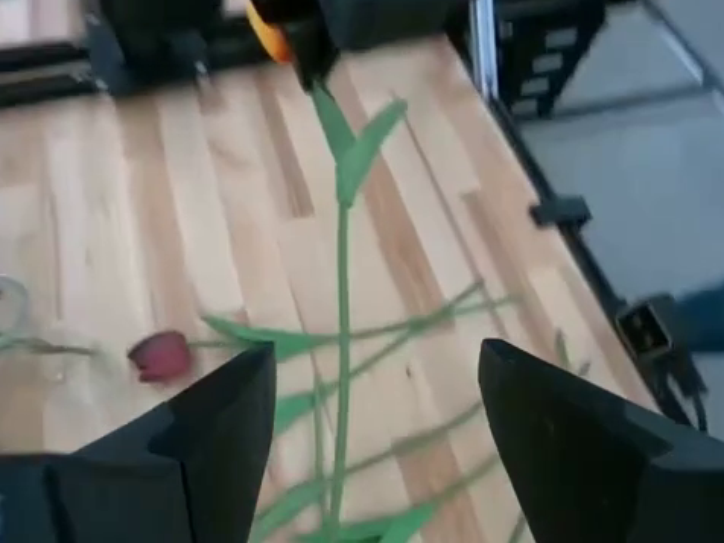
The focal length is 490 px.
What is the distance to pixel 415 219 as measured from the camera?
50.0 cm

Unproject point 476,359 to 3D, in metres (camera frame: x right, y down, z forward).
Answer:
(0.100, 0.078, 0.437)

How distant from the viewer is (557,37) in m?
0.684

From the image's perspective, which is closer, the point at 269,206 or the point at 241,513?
the point at 241,513

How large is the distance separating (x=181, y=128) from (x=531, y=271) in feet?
1.294

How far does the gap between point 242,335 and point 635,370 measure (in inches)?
13.69

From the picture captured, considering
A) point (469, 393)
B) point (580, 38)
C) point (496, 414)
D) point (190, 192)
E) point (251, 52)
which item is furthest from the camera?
point (580, 38)

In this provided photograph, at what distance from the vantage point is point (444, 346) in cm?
44.0

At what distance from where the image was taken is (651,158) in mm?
1751

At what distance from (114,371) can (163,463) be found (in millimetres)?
394

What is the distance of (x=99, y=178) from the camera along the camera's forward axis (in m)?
0.487

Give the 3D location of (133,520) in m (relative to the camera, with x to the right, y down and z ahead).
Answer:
(-0.022, 0.024, 0.046)

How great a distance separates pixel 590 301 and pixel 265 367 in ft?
1.470

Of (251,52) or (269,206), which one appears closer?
(269,206)

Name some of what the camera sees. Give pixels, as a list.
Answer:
- orange tulip (279, 49)

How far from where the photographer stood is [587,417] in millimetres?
70

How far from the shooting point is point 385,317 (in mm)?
447

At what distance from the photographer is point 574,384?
0.273 feet
